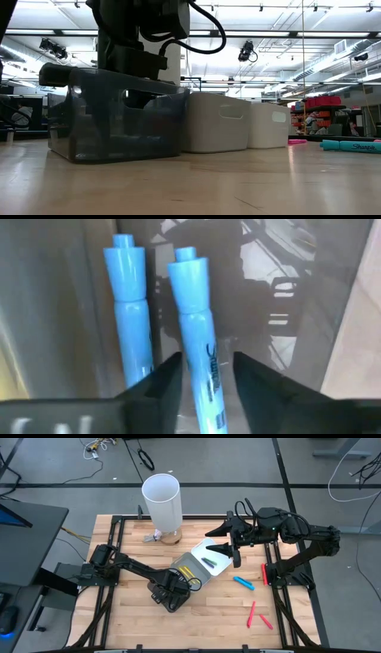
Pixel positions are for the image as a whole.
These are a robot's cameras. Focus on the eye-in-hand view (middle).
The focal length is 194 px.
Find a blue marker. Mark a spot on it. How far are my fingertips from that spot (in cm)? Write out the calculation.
Where the fingertips would meet: at (210, 362), depth ≈ 11.0 cm
Blue marker: at (199, 338), depth ≈ 8.7 cm
Forward = object depth - fingertip depth = 8.7 - 11.0 = -2.3 cm
Right of the fingertips ≈ -0.7 cm
Down from the fingertips ≈ -1.4 cm
Total distance = √(forward² + right² + down²) = √((-2.3)² + (-0.7)² + (-1.4)²) = 2.8 cm
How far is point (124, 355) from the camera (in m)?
0.098
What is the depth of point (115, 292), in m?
0.088
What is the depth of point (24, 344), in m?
0.121
